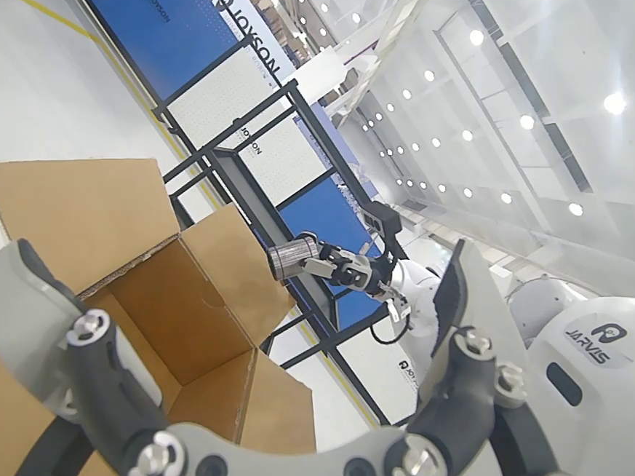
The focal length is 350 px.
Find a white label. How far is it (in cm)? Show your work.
Location: (599, 338)
Edge pixels: (572, 322), (633, 360)
Size in the image = sqrt((633 - 572)^2 + (360 - 322)^2) = 72 px
Real size ≈ 8.3 cm
Depth = focal length * real size / size in the image = 350 * 8.3 / 72 = 40.3 cm
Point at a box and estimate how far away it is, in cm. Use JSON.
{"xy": [195, 300], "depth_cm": 56.7}
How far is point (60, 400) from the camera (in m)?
0.08
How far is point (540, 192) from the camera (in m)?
5.62
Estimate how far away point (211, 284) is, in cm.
56.1
